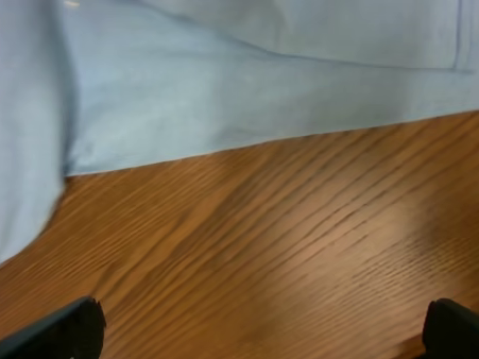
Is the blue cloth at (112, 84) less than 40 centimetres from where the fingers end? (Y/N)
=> Y
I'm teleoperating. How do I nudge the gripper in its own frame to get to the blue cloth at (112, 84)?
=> left: 9.4 centimetres / up: 4.3 centimetres / forward: 14.6 centimetres
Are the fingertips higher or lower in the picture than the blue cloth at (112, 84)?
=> lower
